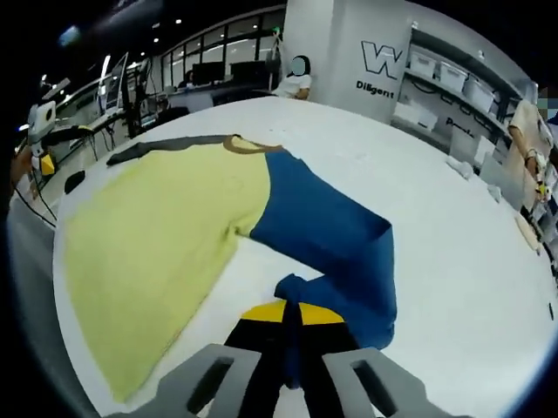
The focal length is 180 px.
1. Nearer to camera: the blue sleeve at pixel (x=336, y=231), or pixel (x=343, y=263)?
pixel (x=343, y=263)
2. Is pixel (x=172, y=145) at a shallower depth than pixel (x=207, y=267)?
no
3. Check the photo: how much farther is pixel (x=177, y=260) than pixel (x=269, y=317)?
76 mm
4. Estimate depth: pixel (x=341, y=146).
397 mm
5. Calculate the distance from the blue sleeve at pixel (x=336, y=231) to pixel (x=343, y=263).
43 mm
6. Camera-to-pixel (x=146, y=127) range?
2684 mm
